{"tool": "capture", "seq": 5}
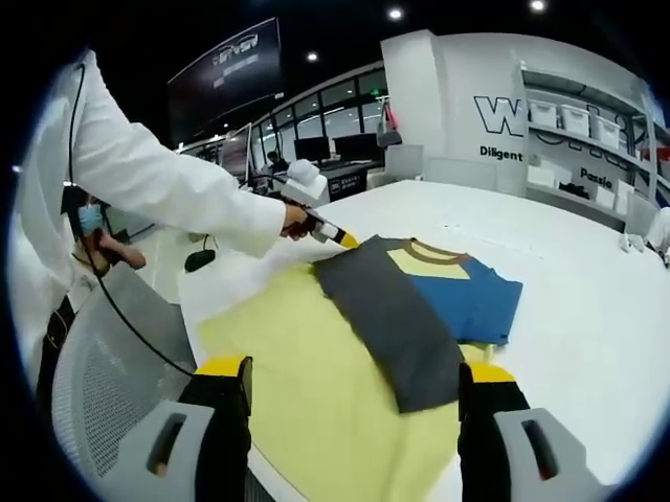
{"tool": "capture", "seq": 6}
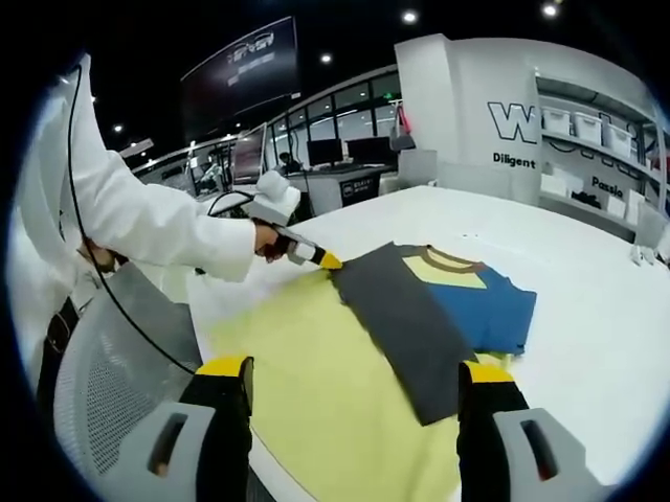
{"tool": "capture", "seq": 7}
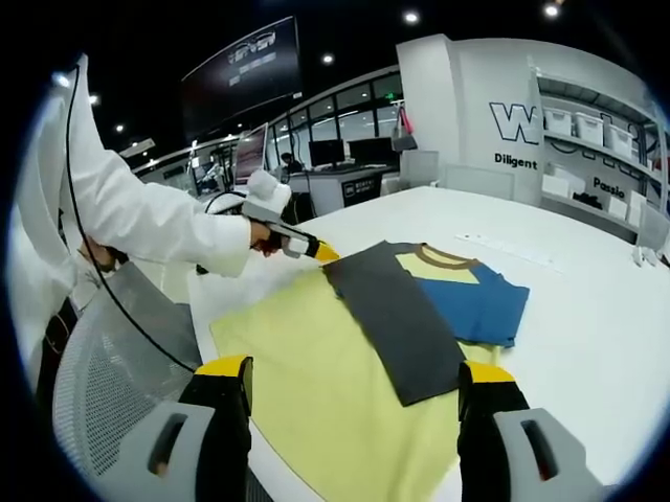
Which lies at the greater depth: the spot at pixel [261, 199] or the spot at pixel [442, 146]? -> the spot at pixel [442, 146]
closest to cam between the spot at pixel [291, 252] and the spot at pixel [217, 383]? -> the spot at pixel [217, 383]
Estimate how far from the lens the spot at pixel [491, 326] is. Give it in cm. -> about 23.2 cm
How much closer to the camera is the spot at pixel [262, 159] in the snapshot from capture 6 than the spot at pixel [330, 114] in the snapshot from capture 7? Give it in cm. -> 324.8 cm
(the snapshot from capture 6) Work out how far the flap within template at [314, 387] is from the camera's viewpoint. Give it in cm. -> about 20.6 cm
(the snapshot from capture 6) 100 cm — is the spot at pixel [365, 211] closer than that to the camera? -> yep
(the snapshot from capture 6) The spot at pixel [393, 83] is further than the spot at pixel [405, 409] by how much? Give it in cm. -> about 249.2 cm
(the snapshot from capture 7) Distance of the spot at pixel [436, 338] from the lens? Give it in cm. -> about 23.5 cm
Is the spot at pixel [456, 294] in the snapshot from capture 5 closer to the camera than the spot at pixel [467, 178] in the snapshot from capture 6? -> yep
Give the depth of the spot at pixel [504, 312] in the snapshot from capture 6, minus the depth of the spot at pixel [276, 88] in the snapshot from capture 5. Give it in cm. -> -25.3 cm
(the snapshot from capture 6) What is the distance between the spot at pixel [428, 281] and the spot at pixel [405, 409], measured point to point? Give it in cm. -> about 22.0 cm
